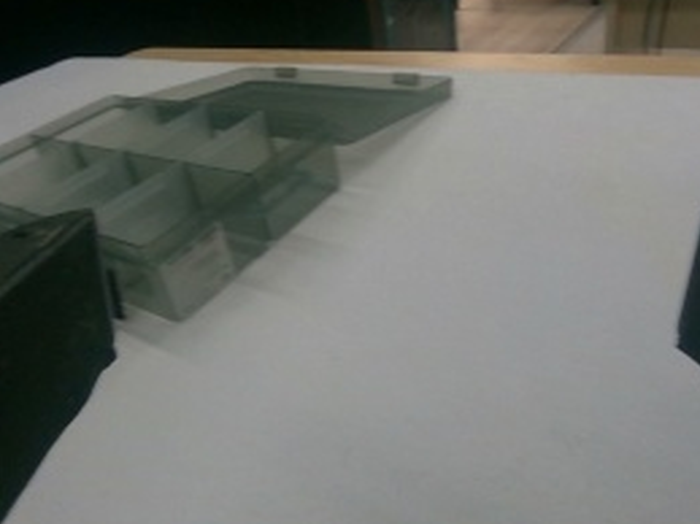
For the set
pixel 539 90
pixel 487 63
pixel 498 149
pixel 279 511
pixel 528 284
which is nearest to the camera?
pixel 279 511

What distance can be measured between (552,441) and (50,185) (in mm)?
297

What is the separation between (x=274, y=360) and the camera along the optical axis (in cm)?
22.5

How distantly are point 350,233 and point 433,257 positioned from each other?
0.156 ft

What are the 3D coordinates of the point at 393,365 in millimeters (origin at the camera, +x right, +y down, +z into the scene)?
(16, 37, 212)

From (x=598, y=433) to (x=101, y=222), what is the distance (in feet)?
0.710

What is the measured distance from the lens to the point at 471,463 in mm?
174

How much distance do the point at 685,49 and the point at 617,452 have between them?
4.557 ft

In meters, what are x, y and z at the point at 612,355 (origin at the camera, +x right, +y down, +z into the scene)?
(0.089, 0.031, 0.199)

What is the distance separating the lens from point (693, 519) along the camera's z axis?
0.150 meters

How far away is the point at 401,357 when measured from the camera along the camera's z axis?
215mm

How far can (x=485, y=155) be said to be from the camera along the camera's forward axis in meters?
0.334

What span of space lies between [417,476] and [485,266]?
0.345 ft

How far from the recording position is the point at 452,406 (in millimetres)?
193

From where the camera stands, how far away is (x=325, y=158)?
30.8 centimetres

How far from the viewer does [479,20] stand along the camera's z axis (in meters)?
2.986

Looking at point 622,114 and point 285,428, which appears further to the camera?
point 622,114

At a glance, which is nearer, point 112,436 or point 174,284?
point 112,436

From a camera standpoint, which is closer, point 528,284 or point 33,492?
point 33,492

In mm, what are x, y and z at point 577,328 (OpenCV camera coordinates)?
(82, 24, 212)

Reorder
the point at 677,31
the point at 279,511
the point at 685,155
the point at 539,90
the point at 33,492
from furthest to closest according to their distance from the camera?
the point at 677,31, the point at 539,90, the point at 685,155, the point at 33,492, the point at 279,511

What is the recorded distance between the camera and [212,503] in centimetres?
17.9

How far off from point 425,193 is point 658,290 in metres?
0.126
